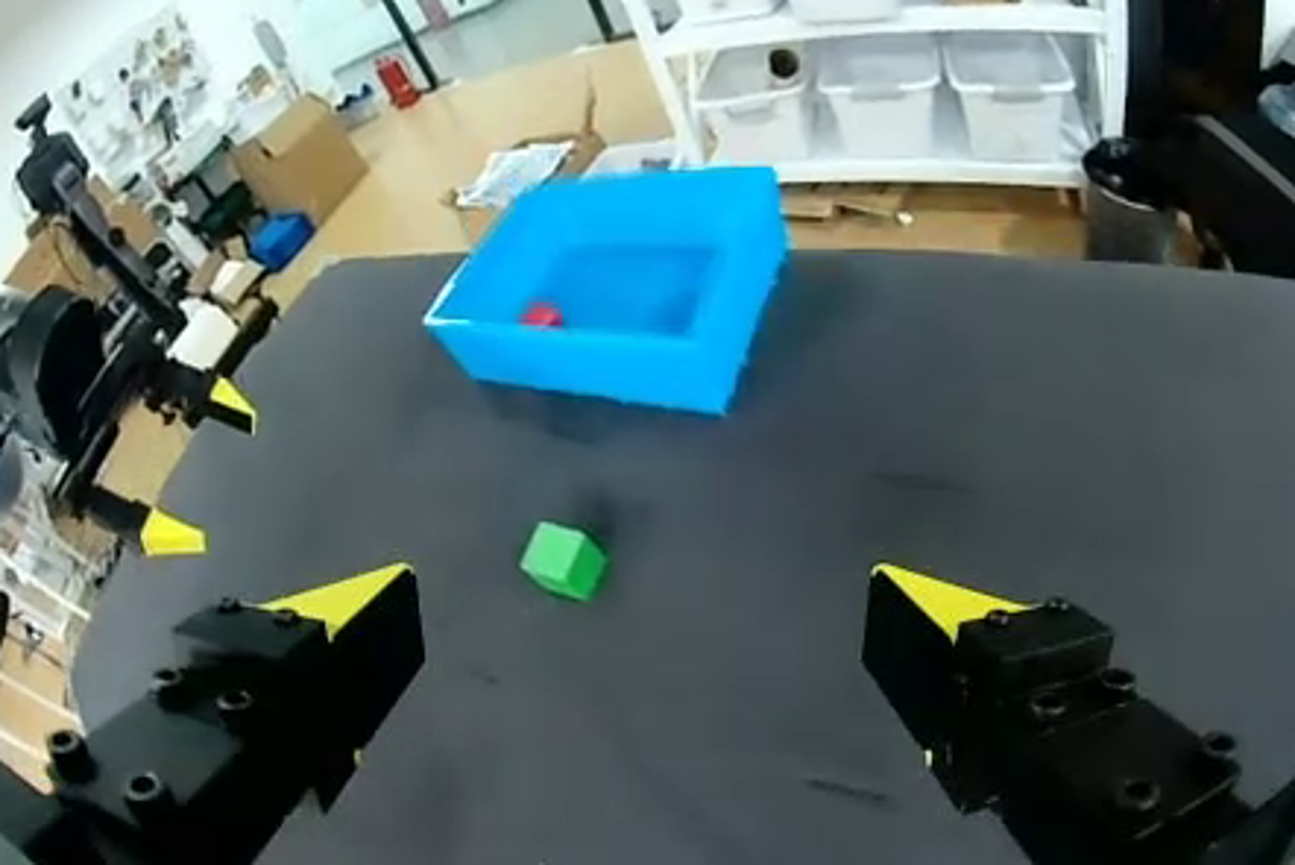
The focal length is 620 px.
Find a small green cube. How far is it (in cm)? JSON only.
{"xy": [563, 561], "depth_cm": 30.8}
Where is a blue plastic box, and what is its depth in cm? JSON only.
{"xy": [654, 268], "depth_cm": 49.0}
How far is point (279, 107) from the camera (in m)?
3.164
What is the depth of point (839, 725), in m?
0.235
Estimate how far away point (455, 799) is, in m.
0.258
